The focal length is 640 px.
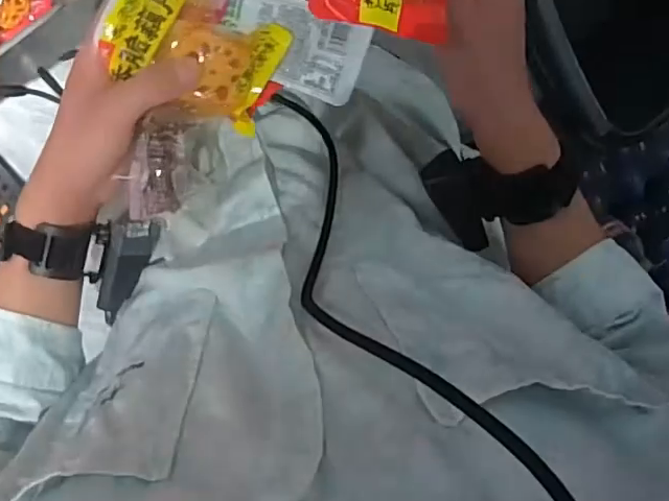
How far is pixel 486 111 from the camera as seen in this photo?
39.1 centimetres

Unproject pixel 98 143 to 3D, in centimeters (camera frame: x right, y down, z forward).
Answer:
(-14.2, -6.3, 36.4)

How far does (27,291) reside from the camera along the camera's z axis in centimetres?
38.3

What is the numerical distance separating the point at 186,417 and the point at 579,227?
0.28 metres

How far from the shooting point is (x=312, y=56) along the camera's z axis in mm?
391

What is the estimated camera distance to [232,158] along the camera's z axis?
0.47 m

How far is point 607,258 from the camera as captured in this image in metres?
0.42

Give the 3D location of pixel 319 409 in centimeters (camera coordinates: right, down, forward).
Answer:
(-0.4, 6.8, 27.3)

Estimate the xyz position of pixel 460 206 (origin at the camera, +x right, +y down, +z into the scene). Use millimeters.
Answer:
(86, -27, 432)

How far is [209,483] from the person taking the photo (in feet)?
0.81

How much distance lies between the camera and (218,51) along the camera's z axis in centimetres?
36.5

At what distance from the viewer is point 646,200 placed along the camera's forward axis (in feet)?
4.25

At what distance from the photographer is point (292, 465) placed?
0.811 feet
